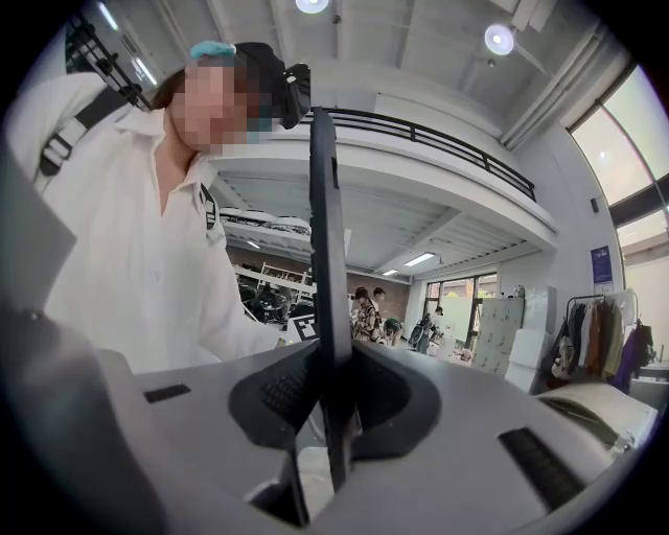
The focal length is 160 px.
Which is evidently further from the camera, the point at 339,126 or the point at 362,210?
the point at 362,210

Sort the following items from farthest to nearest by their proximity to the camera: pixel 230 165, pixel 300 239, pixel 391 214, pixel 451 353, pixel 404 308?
1. pixel 404 308
2. pixel 451 353
3. pixel 391 214
4. pixel 230 165
5. pixel 300 239

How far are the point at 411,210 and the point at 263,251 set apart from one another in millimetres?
5596

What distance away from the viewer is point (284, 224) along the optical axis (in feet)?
4.504

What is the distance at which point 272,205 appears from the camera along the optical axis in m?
3.060

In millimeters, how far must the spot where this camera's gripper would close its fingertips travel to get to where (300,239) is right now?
1326

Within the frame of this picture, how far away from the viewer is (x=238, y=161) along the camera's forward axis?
1531mm

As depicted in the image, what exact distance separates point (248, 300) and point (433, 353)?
467.0 centimetres

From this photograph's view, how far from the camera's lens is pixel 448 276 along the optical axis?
14.186 feet

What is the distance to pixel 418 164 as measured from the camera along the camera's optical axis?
1.388m

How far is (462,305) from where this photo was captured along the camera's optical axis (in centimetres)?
360.4

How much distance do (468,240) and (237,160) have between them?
401.8cm

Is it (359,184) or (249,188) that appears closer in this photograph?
(359,184)

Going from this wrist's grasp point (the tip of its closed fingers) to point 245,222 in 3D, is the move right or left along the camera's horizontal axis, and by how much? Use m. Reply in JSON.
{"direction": "left", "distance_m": 0.891}

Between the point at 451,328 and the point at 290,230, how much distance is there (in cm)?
427.5

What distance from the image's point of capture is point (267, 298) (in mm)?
1467

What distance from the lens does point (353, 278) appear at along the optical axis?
5.851 meters

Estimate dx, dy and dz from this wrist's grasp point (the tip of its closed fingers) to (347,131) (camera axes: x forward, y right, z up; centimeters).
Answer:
(127.8, 11.9, 145.5)

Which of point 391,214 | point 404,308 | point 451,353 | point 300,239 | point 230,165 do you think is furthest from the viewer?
point 404,308

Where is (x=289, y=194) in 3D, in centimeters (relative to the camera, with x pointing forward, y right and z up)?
(259.9, -84.6, 121.0)

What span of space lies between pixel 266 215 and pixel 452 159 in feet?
6.898

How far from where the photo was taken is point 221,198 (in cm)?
278.0

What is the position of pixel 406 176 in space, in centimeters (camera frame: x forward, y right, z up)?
(136.9, 68.0, 86.0)

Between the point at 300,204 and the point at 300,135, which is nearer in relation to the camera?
the point at 300,135

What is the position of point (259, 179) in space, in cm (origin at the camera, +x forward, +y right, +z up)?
(226.5, -126.6, 138.2)

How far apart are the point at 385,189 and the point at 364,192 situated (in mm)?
315

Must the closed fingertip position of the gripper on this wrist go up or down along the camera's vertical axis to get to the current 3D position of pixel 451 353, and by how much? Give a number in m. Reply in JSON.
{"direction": "down", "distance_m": 2.147}
